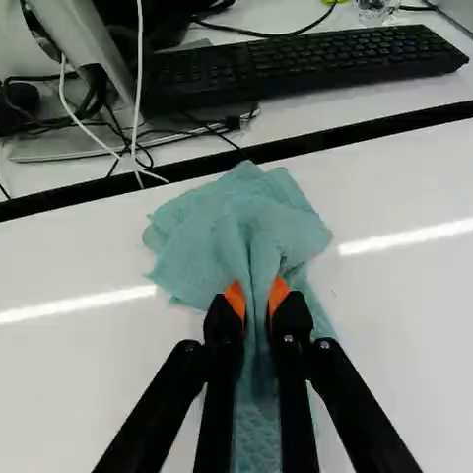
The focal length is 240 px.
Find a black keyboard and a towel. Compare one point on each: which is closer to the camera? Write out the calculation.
Black keyboard: at (312, 61), depth ≈ 30.9 cm
Towel: at (278, 228), depth ≈ 19.1 cm
Comparison: 19.1 < 30.9
Closer: towel
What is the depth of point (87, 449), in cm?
17.9
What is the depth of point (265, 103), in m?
0.326
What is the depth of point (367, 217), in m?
0.249
